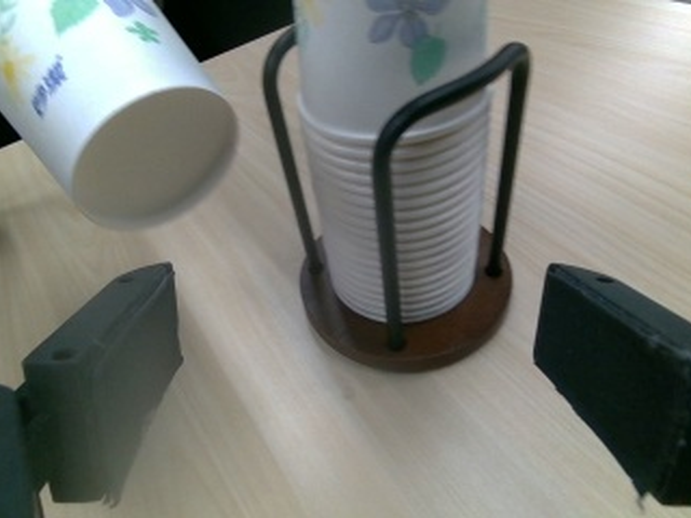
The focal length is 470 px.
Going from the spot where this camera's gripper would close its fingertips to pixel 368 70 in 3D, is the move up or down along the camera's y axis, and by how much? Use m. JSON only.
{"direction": "up", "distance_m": 0.063}

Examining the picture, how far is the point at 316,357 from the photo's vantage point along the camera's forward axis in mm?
228

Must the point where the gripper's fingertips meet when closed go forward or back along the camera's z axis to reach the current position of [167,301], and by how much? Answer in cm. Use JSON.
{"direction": "back", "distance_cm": 2.3}

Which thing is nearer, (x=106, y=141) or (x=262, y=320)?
(x=106, y=141)

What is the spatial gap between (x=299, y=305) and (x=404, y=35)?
0.15m

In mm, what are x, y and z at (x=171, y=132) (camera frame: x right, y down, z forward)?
(-49, -35, 128)

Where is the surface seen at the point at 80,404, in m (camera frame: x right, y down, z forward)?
(-0.037, 0.020, 0.063)

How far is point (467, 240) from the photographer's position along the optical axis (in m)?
0.20

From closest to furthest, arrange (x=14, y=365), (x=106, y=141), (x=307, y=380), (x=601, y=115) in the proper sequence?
(x=106, y=141) → (x=307, y=380) → (x=14, y=365) → (x=601, y=115)

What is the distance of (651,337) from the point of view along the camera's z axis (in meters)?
0.07

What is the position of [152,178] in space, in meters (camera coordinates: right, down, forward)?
(-0.058, -0.024, 0.137)

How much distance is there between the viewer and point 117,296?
81 millimetres

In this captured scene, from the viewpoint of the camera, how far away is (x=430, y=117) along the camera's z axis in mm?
152

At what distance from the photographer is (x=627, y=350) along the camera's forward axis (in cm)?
7.1

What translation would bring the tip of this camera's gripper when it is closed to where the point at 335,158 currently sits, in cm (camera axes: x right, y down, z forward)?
(-0.5, -4.2, 5.4)

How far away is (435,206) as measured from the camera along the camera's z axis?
17.6 cm

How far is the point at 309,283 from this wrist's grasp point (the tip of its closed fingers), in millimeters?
134

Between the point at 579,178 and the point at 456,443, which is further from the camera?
the point at 579,178

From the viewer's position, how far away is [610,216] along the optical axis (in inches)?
10.56

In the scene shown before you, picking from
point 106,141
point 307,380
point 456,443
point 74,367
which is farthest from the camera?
point 307,380

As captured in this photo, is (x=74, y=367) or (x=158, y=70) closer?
(x=74, y=367)

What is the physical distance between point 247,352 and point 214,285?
0.175ft

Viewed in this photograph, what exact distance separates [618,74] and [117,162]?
0.38 m

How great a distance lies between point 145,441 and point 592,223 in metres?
0.26

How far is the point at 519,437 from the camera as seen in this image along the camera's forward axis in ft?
0.63

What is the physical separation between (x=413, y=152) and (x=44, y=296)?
250 millimetres

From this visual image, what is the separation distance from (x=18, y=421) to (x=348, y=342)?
170mm
